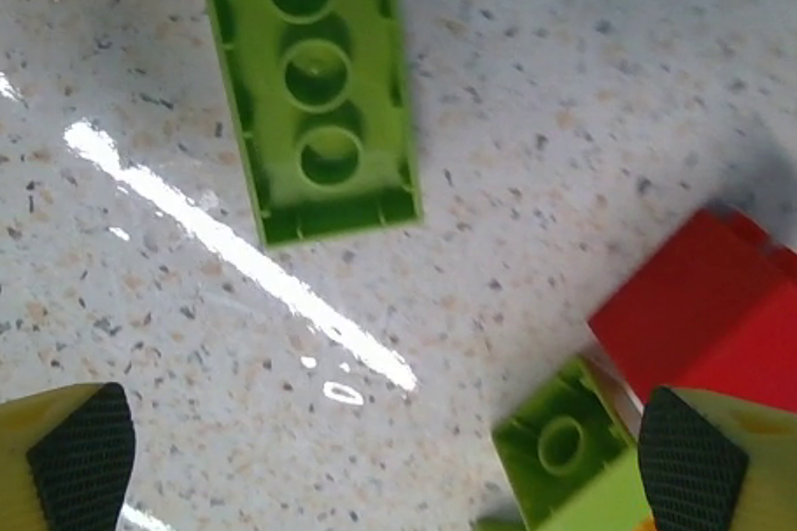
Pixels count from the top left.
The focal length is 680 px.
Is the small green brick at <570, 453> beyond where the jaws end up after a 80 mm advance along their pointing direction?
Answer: no
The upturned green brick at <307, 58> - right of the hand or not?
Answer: no
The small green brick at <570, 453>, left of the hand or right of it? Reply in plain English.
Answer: Relative to the end effector, the small green brick at <570, 453> falls on the right.
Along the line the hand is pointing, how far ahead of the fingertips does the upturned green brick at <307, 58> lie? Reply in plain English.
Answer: The gripper's remaining advance to be level with the upturned green brick at <307, 58> is 4.9 cm.
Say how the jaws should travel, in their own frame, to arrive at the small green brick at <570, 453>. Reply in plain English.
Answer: The fingertips will meet the small green brick at <570, 453> after a gripper-frame move of 4.3 cm right, 5.8 cm down and 4.5 cm forward.
